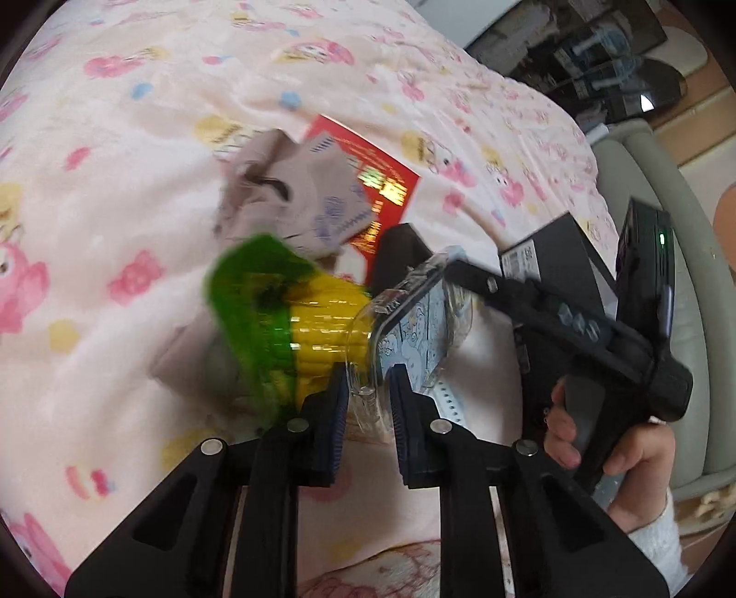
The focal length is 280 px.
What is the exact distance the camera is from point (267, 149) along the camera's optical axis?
12.2cm

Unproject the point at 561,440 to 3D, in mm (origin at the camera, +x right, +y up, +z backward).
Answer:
(114, -81, -120)

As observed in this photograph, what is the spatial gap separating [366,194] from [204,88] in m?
0.169

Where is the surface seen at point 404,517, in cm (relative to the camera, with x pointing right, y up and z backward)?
(2.3, -12.9, -13.1)

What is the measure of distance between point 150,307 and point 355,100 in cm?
25.5

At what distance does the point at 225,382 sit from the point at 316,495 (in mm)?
72

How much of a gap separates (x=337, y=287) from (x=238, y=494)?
9.9 centimetres

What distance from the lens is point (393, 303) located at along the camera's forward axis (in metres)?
0.129

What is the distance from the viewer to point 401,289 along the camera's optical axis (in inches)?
5.49

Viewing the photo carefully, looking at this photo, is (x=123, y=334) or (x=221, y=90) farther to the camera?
(x=221, y=90)

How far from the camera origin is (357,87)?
0.788 feet

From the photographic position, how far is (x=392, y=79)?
0.294m

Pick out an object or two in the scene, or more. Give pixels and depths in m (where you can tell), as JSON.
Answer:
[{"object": "grey chair", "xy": [680, 322]}, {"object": "beige cloth", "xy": [294, 193], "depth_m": 0.126}, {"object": "blue cartoon card", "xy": [413, 331], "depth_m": 0.138}, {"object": "red envelope", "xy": [390, 179], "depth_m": 0.181}]

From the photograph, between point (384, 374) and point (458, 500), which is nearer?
point (458, 500)

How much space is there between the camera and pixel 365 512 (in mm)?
122

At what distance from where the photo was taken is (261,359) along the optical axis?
10.2 cm

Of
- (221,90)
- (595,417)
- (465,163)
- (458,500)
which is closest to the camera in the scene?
(458,500)

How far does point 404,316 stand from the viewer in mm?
130
